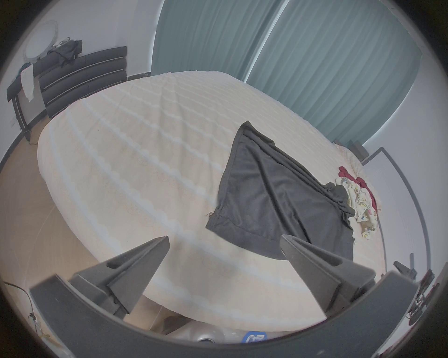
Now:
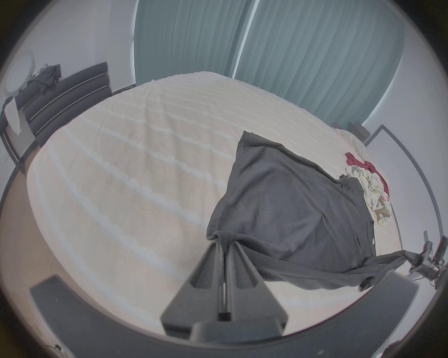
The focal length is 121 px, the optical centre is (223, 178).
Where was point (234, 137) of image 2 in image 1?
[233, 132]
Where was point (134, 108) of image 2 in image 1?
[150, 94]
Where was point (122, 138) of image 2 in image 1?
[138, 117]
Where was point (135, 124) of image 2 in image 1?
[151, 107]
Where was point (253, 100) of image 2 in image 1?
[258, 105]
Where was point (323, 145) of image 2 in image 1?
[317, 155]
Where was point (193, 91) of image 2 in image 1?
[205, 89]
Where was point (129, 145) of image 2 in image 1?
[144, 123]
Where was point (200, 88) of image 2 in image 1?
[212, 86]
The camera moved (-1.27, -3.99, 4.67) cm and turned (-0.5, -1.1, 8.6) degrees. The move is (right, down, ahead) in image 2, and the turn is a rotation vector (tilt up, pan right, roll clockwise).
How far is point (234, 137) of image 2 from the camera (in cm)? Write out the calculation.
Match in image 1: (233, 132)
Lens distortion: small
Corrected for the turn = (233, 132) rotated by (0.5, 1.1, -8.6) degrees = (228, 130)
Disparity in y = 130 - 137 = -7 px, too small to triangulate
Depth ≈ 31.2 cm
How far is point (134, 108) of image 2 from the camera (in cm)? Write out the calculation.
Match in image 1: (150, 94)
Lens distortion: too large to triangulate
Depth ≈ 30.5 cm
